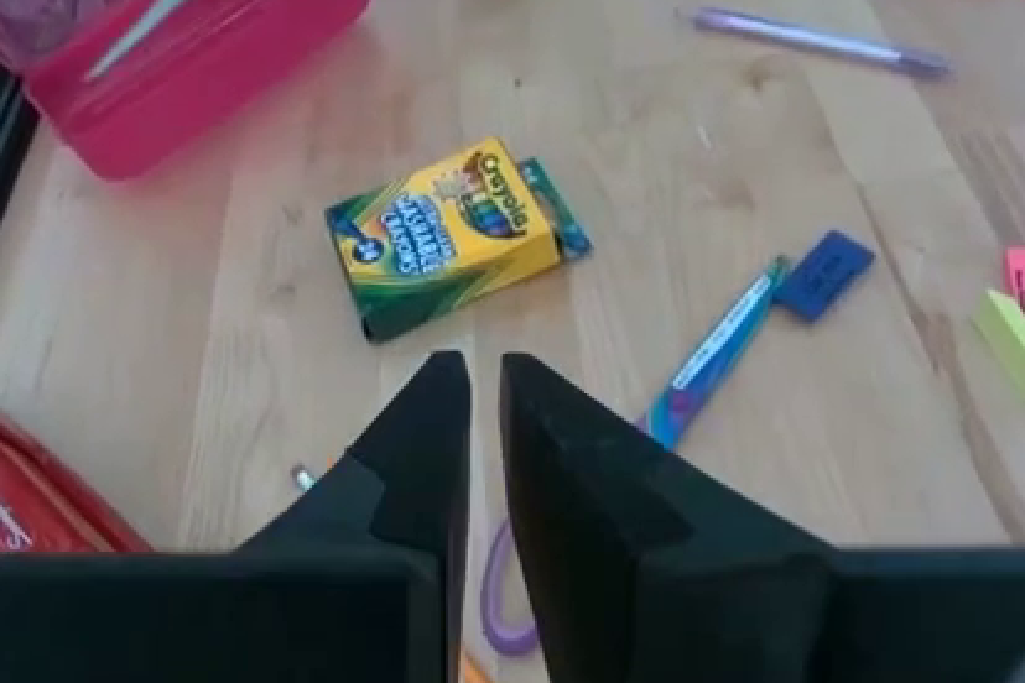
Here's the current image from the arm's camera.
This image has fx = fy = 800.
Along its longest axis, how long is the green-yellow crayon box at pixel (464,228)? about 0.115 m
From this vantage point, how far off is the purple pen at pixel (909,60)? about 0.404 m
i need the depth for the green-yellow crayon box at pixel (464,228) about 0.377 m
